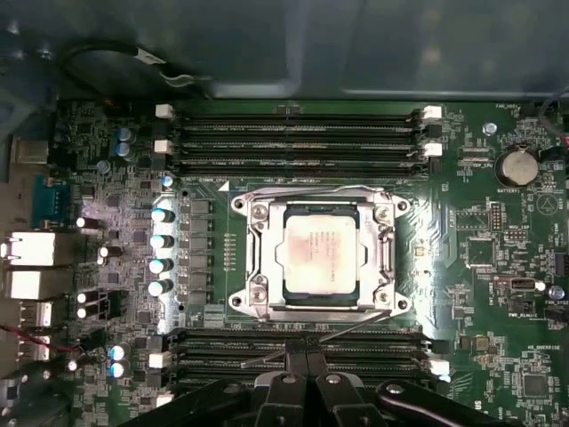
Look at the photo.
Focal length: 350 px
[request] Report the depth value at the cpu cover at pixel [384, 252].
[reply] Looks like 19.6 cm.
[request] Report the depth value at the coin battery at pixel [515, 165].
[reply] Looks like 19.8 cm.
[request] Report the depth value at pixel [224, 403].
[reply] Looks like 9.9 cm.
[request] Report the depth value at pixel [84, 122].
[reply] Looks like 21.1 cm.
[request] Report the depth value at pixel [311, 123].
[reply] Looks like 20.5 cm.
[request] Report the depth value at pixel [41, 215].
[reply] Looks like 19.6 cm.
